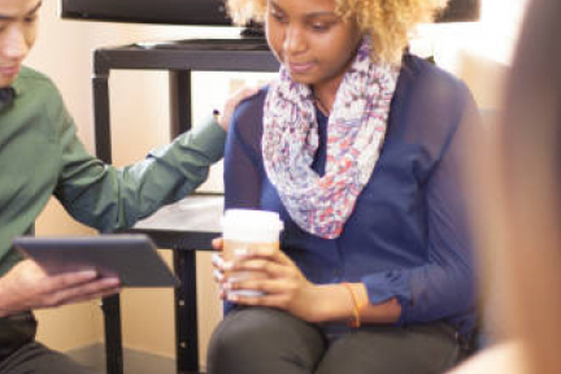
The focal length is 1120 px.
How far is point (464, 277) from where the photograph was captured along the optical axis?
1800 mm

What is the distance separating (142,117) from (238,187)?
1156mm

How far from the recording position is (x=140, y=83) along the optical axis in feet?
9.97

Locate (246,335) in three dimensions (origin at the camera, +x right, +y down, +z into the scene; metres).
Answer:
(-0.05, 0.22, 1.66)

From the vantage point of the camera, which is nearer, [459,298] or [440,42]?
[459,298]

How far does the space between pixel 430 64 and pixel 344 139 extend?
0.24 metres

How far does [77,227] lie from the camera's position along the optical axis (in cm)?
320

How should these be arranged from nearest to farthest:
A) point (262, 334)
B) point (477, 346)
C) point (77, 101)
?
point (262, 334)
point (477, 346)
point (77, 101)

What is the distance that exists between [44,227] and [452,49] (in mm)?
1195

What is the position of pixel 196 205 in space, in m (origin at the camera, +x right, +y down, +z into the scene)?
(-0.19, 0.04, 2.56)

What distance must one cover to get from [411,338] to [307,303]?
0.17 metres

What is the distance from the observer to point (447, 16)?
7.60ft

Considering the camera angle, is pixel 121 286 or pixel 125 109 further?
pixel 125 109

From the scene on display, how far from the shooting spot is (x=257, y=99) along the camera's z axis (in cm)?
200

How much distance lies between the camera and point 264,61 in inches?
89.0

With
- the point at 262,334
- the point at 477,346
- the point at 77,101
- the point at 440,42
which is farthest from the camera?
the point at 77,101

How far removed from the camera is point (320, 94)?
1.97 meters

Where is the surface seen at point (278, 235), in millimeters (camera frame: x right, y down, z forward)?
(-3, 75, 1728)

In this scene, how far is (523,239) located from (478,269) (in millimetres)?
1334

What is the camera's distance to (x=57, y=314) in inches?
124

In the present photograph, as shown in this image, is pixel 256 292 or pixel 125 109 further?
pixel 125 109

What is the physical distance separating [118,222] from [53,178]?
0.15 m

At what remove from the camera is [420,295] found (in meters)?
1.77
